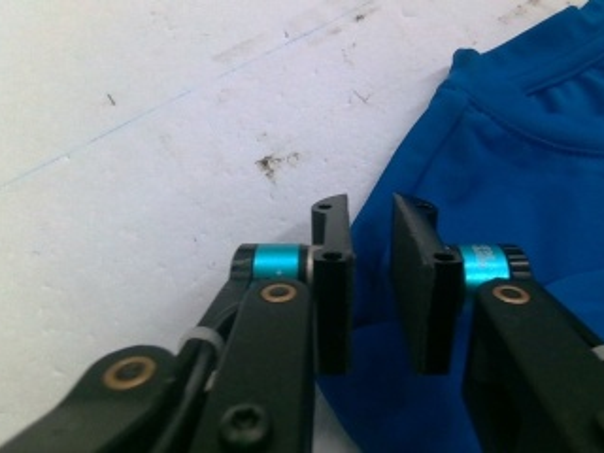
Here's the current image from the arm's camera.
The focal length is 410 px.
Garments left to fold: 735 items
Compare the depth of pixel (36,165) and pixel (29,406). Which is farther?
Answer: pixel (36,165)
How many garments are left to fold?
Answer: There are 735 items left to fold.
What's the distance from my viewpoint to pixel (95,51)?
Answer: about 5.9 in
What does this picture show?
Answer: A black gripper with two jaws is held over a piece of blue clothing lying on a scuffed white surface.
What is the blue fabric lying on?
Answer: The blue fabric is lying on a white surface with some dark marks.
